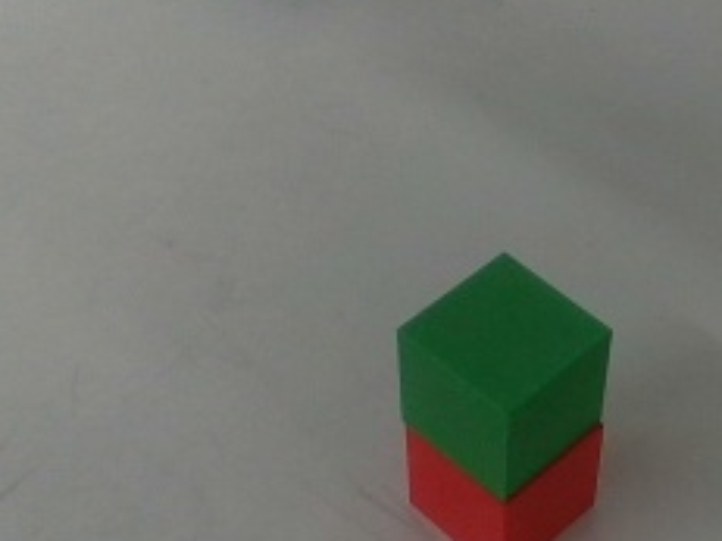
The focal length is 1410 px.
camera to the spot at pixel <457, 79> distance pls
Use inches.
26.6 inches
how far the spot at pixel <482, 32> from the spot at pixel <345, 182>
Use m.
0.118 meters
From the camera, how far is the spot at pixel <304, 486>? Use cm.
54.0 centimeters
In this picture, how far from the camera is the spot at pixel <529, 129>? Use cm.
65.2 centimeters
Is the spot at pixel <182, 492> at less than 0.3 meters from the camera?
nope
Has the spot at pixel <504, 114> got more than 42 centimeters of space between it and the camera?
yep
